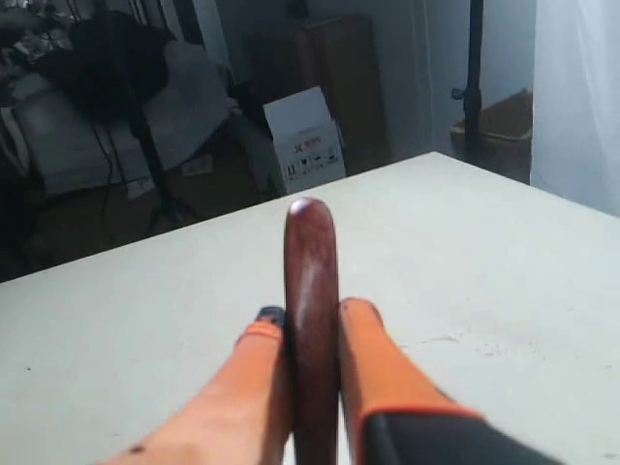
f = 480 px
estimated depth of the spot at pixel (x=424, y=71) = 1422 mm
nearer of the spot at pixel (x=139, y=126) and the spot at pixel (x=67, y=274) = the spot at pixel (x=67, y=274)
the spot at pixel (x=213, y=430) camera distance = 68 mm
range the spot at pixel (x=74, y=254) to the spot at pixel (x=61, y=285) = 1032 mm
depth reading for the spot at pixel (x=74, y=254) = 1479 mm
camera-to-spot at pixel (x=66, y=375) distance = 398 mm
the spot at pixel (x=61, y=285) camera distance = 547 mm
